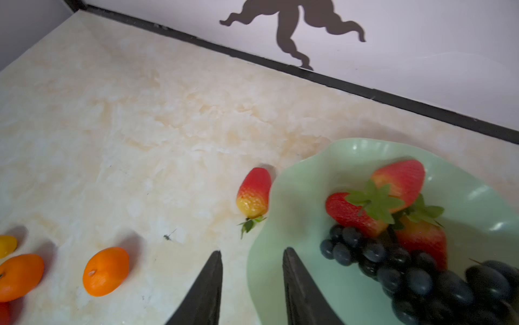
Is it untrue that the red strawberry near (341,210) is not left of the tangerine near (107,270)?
no
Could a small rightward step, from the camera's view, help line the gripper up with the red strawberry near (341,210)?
yes
